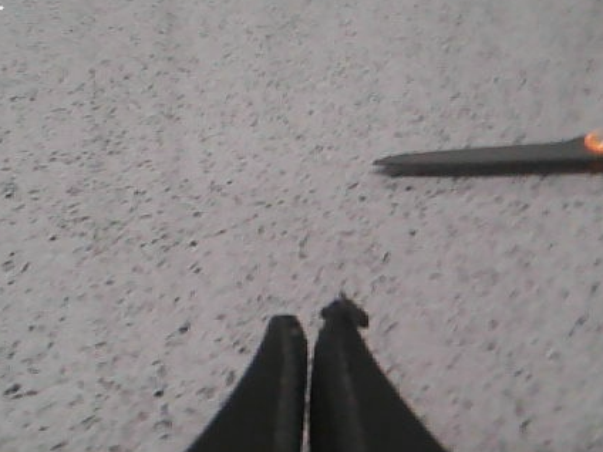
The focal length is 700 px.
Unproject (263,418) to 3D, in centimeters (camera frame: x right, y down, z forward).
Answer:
(-0.4, 2.2, 8.3)

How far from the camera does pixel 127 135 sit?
0.835ft

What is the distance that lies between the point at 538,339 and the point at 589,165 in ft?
0.284

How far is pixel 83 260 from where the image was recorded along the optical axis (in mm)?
201

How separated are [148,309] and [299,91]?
0.130 m

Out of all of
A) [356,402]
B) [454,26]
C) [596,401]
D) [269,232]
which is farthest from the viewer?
[454,26]

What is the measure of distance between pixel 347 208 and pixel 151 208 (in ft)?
0.204

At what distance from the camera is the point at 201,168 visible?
239 millimetres

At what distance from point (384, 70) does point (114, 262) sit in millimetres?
156

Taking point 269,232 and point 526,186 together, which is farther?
point 526,186

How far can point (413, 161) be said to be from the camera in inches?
9.36

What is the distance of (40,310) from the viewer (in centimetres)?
18.7

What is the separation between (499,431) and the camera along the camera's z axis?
6.39 inches

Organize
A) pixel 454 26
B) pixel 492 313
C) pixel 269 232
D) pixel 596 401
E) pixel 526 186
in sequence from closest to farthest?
pixel 596 401, pixel 492 313, pixel 269 232, pixel 526 186, pixel 454 26

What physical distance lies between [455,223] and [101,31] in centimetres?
19.9

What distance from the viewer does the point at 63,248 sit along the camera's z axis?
0.674 feet

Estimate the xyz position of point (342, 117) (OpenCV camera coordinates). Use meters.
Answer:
(0.016, -0.042, 0.270)

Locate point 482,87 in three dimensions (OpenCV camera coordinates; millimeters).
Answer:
(77, -59, 294)

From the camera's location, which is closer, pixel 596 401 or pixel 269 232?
pixel 596 401

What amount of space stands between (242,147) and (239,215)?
40mm

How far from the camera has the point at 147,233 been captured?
212mm

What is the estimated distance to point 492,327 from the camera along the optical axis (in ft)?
0.611
